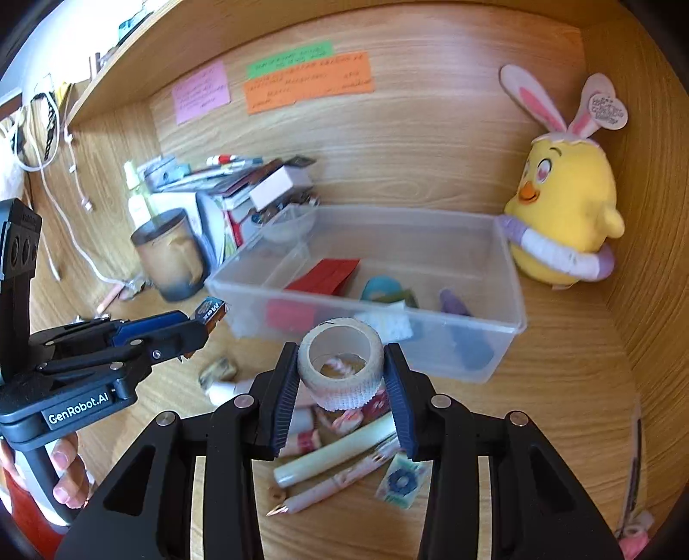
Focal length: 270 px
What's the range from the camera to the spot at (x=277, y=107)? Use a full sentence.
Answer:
From where the picture was taken, the spot at (x=277, y=107) is about 340 mm away.
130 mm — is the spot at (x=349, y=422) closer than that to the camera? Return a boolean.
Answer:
False
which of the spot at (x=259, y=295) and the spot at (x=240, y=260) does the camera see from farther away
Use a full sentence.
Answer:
Comparing the spot at (x=240, y=260) and the spot at (x=259, y=295), the more distant object is the spot at (x=240, y=260).
